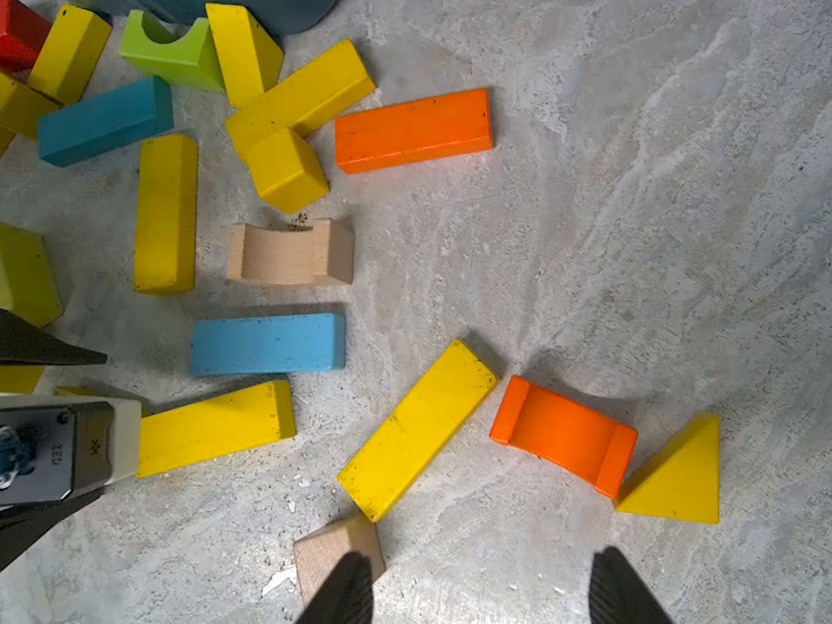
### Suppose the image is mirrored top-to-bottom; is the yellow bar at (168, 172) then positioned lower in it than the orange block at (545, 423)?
yes

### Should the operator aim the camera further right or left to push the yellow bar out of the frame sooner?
right

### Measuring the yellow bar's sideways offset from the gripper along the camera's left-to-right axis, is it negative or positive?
negative

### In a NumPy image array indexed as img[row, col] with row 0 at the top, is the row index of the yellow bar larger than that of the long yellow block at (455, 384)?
no

